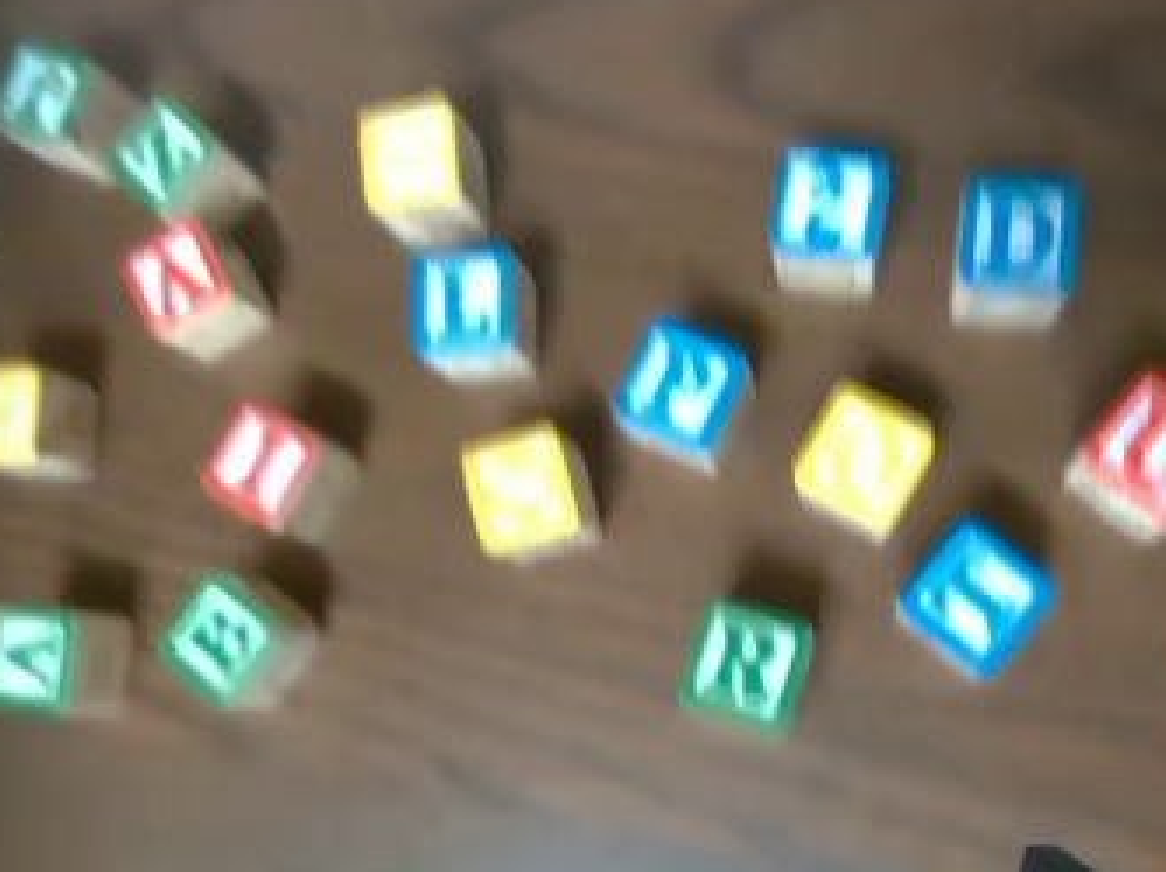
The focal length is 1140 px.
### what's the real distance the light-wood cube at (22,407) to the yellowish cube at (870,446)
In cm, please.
Approx. 26.7 centimetres

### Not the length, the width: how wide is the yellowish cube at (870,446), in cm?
Approx. 3.2 centimetres

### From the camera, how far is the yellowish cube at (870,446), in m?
Approx. 0.311 metres

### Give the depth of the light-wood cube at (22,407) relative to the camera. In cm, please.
Approx. 36.3 centimetres

